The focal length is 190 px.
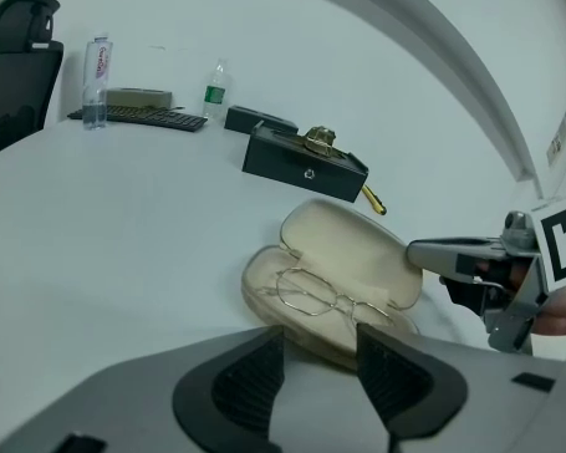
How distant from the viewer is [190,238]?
0.195m

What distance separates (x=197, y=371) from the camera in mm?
57

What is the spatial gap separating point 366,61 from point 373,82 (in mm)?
92

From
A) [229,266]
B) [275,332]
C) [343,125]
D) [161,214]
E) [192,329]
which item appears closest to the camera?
[275,332]

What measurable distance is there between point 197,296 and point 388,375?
14.6 centimetres

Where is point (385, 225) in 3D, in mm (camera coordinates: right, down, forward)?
(211, -3, 353)

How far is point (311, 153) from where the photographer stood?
13.49 inches

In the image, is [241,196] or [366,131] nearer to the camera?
[241,196]

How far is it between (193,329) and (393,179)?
42.03 inches

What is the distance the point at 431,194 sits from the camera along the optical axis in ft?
3.135

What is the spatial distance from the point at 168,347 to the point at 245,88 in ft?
2.629

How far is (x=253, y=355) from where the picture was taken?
3.08 inches

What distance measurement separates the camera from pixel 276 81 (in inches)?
24.58

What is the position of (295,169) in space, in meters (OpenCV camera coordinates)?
(0.022, -0.108, 0.350)

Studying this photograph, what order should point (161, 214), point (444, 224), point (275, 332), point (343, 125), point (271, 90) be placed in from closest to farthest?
1. point (275, 332)
2. point (161, 214)
3. point (271, 90)
4. point (343, 125)
5. point (444, 224)

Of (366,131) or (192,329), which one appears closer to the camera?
(192,329)

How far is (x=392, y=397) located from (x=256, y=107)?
845mm

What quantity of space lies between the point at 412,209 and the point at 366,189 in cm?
80.6

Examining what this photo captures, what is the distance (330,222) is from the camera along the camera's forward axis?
20.0 centimetres

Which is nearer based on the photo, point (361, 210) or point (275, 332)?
point (275, 332)

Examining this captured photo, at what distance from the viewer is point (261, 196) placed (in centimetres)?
30.6

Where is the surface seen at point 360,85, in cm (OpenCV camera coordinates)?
(28.7, -58.5, 62.2)

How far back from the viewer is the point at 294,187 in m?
0.365
